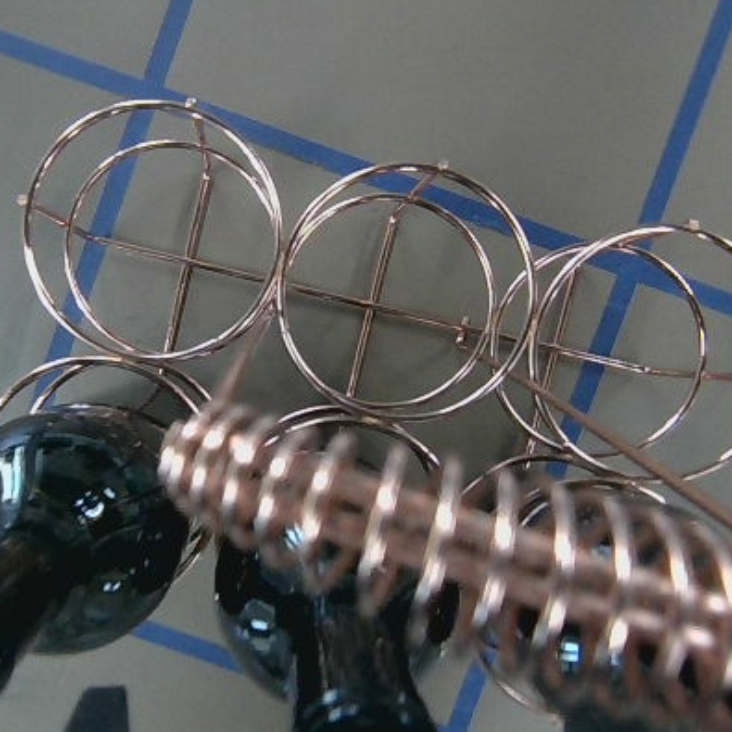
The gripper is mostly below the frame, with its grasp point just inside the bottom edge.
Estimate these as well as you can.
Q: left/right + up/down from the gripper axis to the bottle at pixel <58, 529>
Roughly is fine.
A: Left 66 millimetres / up 22 millimetres.
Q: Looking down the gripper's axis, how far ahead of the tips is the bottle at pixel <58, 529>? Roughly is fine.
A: About 53 millimetres.
